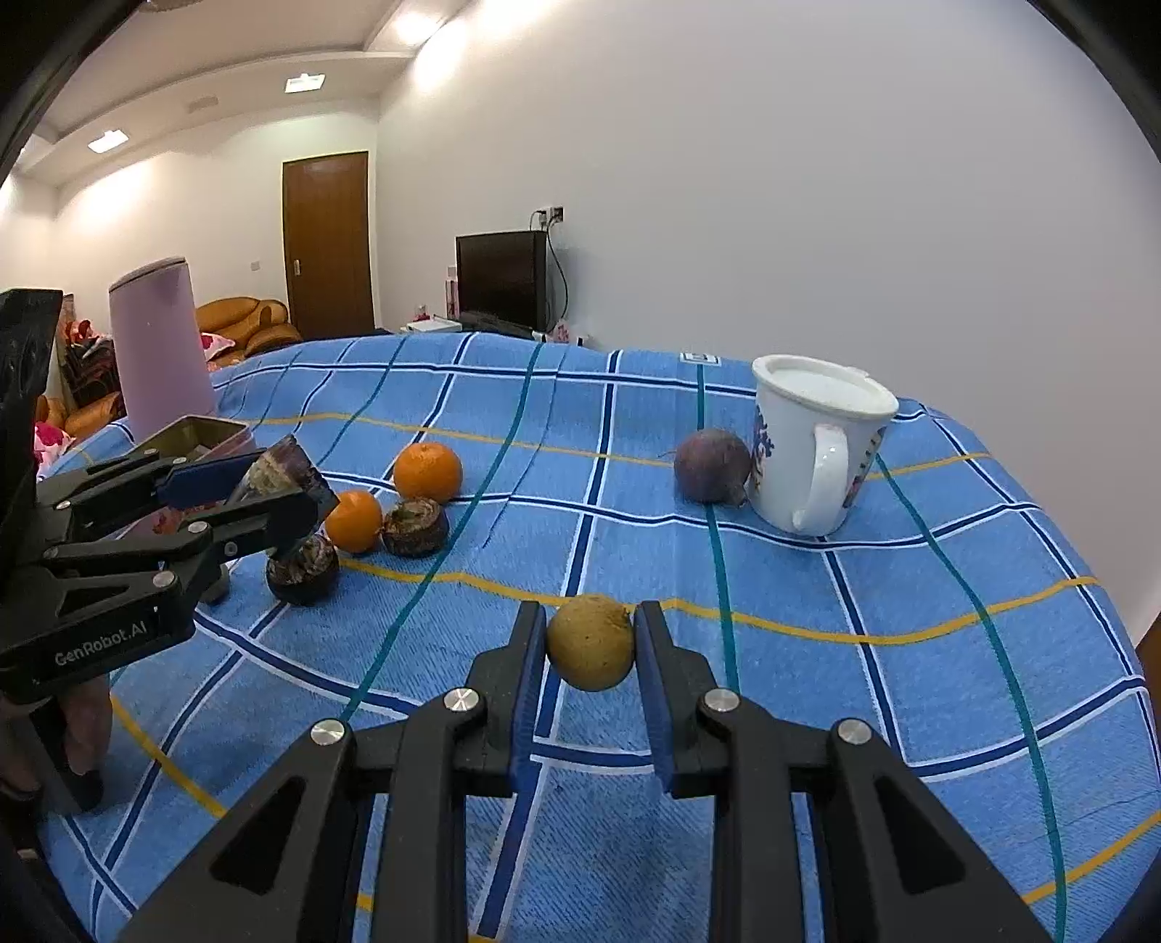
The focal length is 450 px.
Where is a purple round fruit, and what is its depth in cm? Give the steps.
Location: (712, 465)
Opposite edges: (711, 504), (714, 427)
Size in the image = sqrt((714 - 711)**2 + (504 - 427)**2) = 77 px
Actual size ~ 5.0 cm
Depth = focal length * actual size / size in the image = 450 * 5.0 / 77 = 29.2 cm
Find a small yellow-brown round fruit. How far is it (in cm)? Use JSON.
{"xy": [590, 643], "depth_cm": 10.7}
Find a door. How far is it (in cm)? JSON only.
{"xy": [327, 244], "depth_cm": 320.2}
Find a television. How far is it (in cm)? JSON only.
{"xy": [501, 280], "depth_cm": 183.2}
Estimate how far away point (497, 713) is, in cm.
7.5
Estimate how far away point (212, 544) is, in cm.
10.1
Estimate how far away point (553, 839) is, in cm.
11.5
